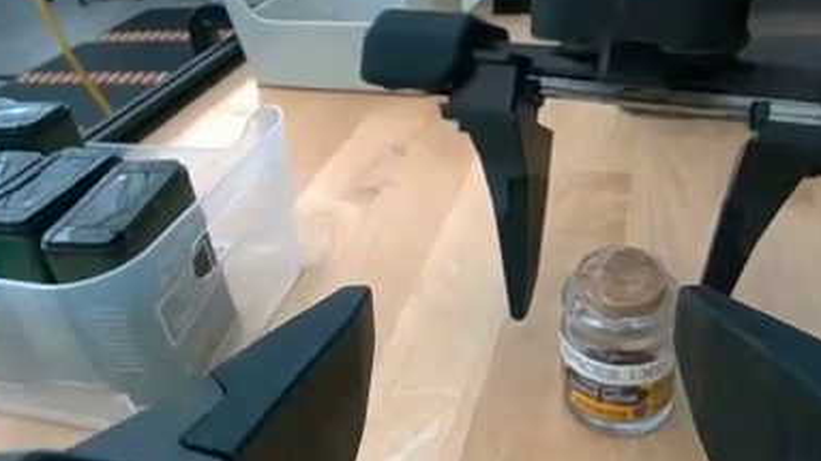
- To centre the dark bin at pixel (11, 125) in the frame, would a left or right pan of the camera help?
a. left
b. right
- a.
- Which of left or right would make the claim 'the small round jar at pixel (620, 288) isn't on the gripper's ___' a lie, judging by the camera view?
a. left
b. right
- b.
